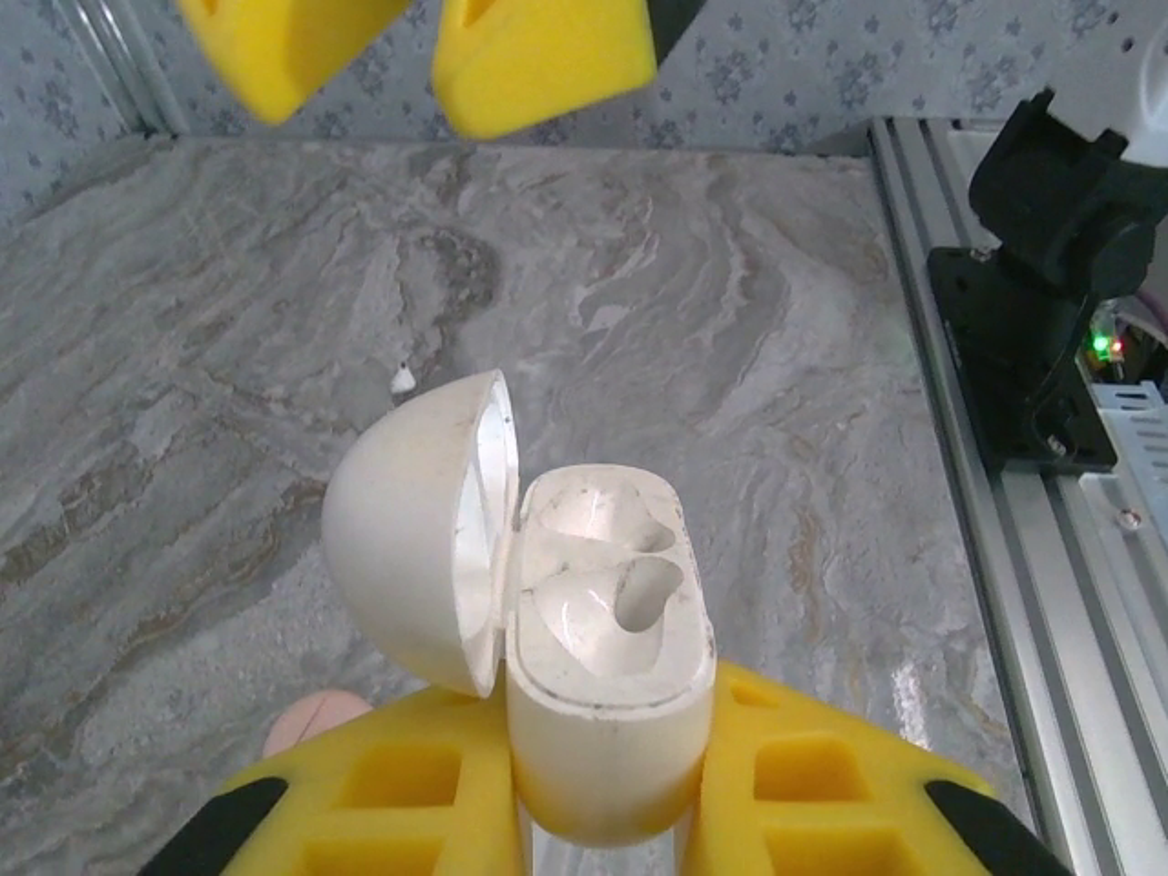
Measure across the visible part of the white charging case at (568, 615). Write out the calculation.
Real size ~ 4.6 cm
Opposite edges: (386, 416), (699, 758)
Size in pixels = sqrt((699 - 386)**2 + (758 - 416)**2) = 464 px
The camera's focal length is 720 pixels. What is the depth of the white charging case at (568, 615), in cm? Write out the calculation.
Distance = focal length * real size / size in pixels = 720 * 4.6 / 464 = 7.1 cm
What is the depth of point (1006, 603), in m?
0.349
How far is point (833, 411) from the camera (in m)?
0.431
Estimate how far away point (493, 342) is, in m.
0.480
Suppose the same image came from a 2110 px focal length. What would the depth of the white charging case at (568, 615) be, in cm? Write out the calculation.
Distance = focal length * real size / size in pixels = 2110 * 4.6 / 464 = 20.9 cm
